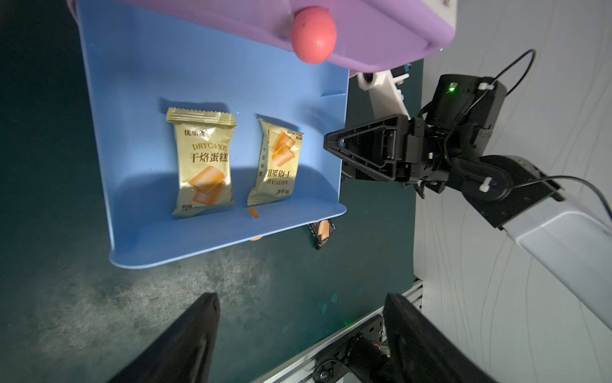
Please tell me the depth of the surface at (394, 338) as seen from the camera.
About 9.1 cm

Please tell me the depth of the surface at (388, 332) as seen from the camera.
About 9.4 cm

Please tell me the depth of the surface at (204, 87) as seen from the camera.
About 20.1 cm

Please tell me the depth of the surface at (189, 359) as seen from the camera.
About 7.7 cm

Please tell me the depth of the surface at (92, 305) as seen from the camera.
About 20.7 cm

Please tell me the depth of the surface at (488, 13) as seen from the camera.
About 49.4 cm

